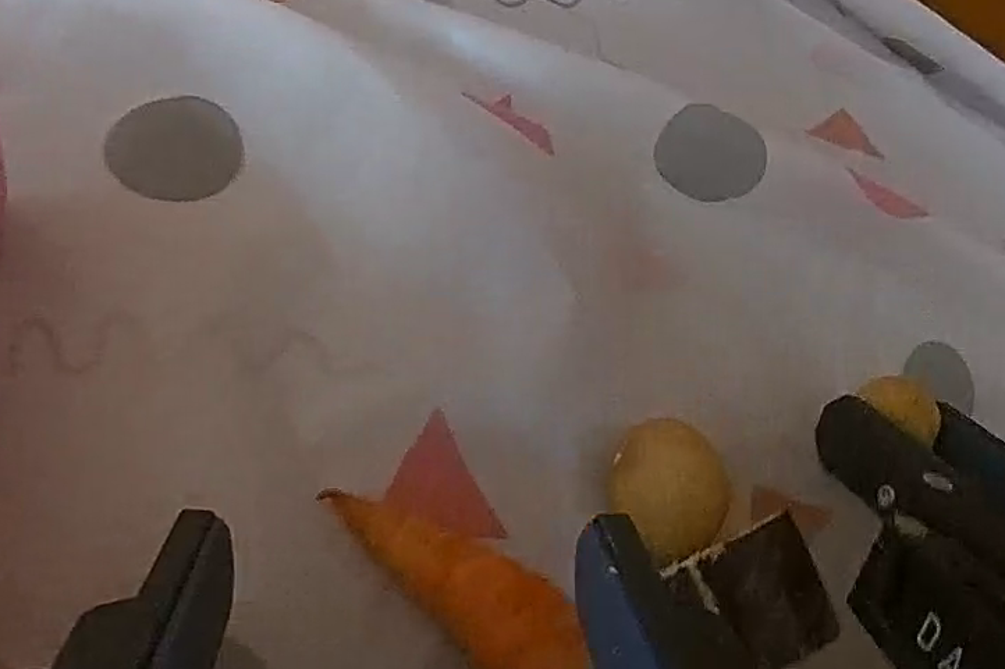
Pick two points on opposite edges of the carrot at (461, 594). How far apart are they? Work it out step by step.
Real size ≈ 1.6 cm
Edge pixels: (434, 620), (504, 554)
Size in pixels = √((504 - 434)² + (620 - 554)²) = 96 px
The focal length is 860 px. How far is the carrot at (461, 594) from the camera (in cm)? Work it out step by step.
Distance from the camera = focal length · real size / size in pixels = 860 · 1.6 / 96 = 14.3 cm
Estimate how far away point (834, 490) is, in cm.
18.4
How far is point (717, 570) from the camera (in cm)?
13.1
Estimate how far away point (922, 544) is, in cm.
11.8
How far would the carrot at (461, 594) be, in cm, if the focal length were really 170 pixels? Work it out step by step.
Distance from the camera = focal length · real size / size in pixels = 170 · 1.6 / 96 = 2.8 cm
